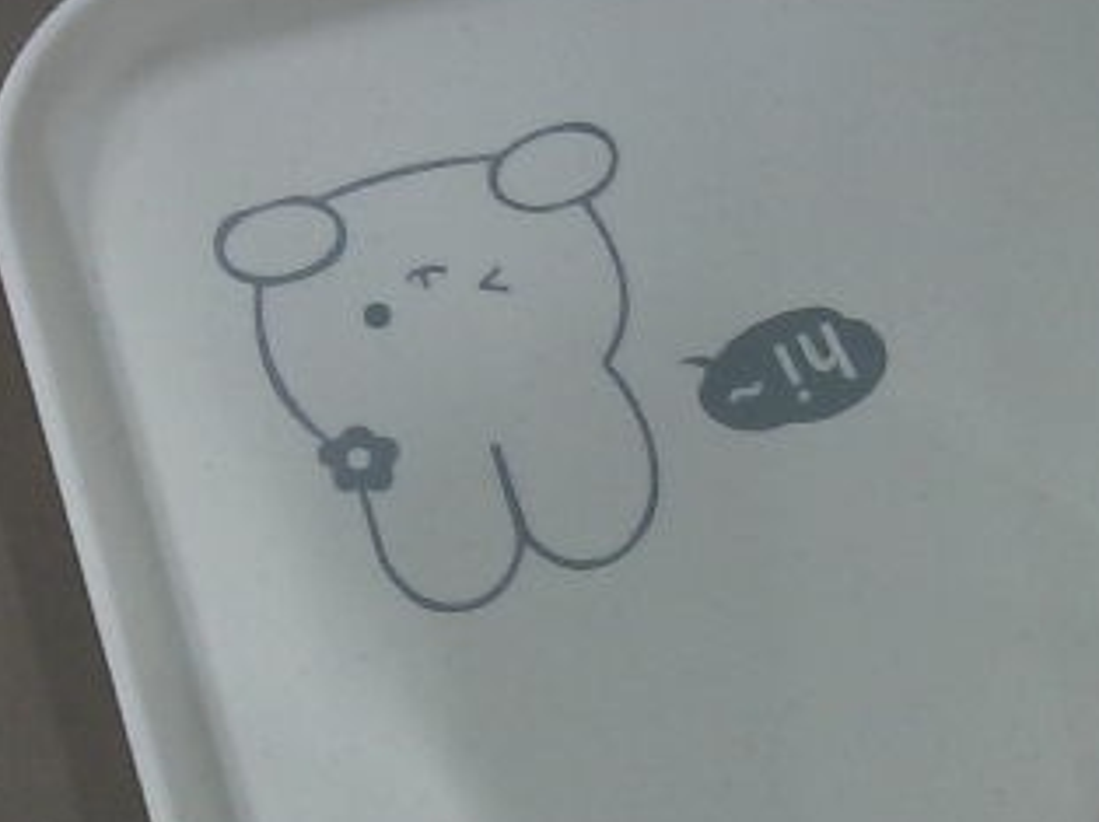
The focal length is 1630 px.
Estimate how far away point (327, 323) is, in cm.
22.9
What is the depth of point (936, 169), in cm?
24.0
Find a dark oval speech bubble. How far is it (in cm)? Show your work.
Location: (796, 369)
Opposite edges: (700, 400), (880, 341)
Span in pixels = √((880 − 700)² + (400 − 341)²) = 189 px
Physical span ≈ 2.8 cm
Distance = focal length × physical span ÷ span in pixels = 1630 × 2.8 ÷ 189 = 24.1 cm
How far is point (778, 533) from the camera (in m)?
0.228
